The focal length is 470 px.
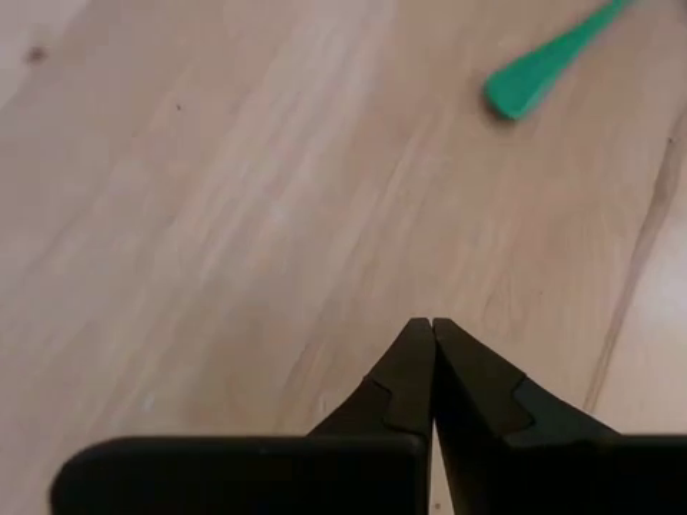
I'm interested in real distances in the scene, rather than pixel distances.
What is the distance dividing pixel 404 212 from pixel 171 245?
0.068 meters

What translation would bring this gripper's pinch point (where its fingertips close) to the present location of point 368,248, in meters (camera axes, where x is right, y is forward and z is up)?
(-0.013, 0.032, 0.023)

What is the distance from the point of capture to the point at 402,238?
143 mm

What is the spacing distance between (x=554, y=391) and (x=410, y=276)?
0.209 ft

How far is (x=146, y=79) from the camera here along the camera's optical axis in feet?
0.431

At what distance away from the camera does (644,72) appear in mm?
176

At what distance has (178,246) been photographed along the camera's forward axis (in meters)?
0.128

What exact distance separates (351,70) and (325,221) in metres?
0.049

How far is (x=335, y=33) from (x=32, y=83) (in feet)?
0.274

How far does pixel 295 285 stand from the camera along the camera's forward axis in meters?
0.134

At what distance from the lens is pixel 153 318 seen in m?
0.124

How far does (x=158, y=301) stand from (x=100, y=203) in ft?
0.095

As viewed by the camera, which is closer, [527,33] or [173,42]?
[173,42]

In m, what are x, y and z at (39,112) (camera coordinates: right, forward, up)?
(-0.077, 0.124, 0.037)

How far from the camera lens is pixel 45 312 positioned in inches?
4.68

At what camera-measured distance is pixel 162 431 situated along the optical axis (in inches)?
4.77

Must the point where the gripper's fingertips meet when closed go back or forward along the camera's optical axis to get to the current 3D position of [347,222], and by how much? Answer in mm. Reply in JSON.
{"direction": "forward", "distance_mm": 31}

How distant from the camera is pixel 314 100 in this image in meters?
0.142

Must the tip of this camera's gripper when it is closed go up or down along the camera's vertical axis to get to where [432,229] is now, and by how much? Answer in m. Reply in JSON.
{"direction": "up", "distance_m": 0.029}

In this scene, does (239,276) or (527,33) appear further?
(527,33)

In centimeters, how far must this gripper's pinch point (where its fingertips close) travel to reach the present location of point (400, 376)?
3.7

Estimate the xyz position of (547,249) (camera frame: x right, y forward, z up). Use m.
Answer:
(0.071, 0.155, 0.003)

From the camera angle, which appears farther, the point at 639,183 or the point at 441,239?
the point at 639,183

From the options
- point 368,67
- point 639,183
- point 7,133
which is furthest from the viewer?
point 639,183

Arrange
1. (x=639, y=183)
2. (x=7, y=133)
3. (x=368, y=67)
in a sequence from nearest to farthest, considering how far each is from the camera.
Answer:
(x=7, y=133), (x=368, y=67), (x=639, y=183)

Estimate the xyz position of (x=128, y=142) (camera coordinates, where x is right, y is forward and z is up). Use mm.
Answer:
(-57, 128, 31)

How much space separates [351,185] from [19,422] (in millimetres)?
102
